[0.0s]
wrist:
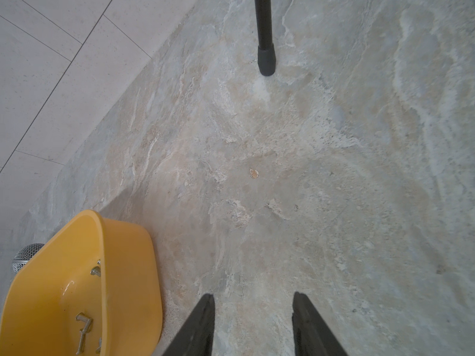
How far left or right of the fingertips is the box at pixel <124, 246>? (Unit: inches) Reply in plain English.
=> It's 5.2 in to the left.
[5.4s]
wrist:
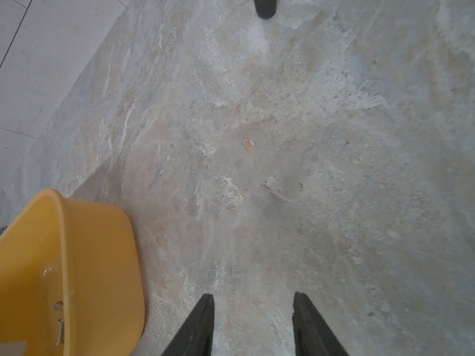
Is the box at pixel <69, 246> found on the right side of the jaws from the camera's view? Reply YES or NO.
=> NO
